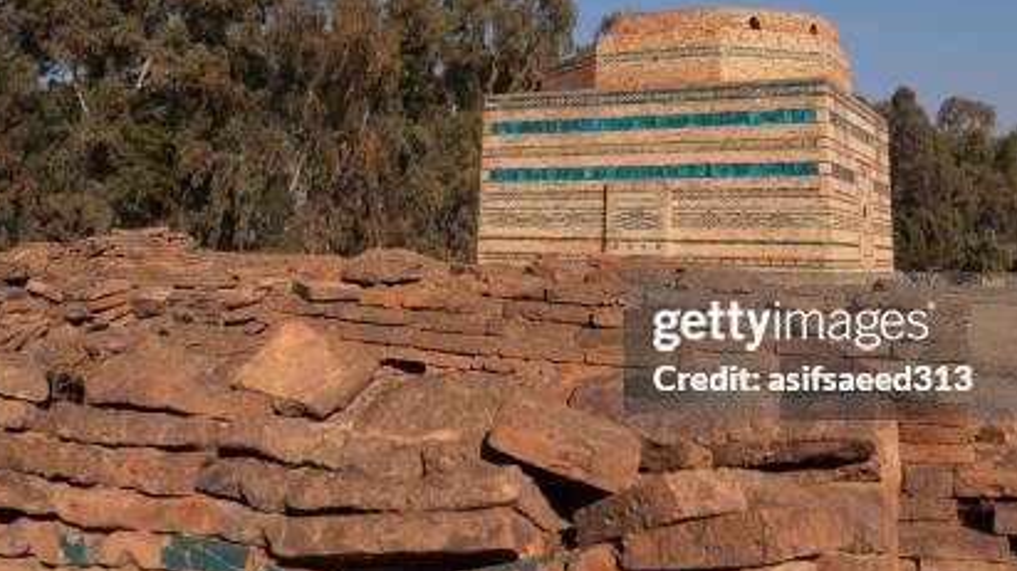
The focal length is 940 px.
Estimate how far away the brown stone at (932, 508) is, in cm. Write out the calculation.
Edges: (900, 508), (958, 509)
Actual size ≈ 32.3 cm
Apparent size = sqrt((958 - 900)^2 + (509 - 508)^2) = 58 px
Distance = focal length * actual size / apparent size = 940 * 32.3 / 58 = 523.5 cm
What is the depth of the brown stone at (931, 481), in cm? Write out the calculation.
Edges: (903, 480), (954, 483)
Actual size ≈ 28.7 cm
Apparent size = sqrt((954 - 903)^2 + (483 - 480)^2) = 51 px
Distance = focal length * actual size / apparent size = 940 * 28.7 / 51 = 529.0 cm
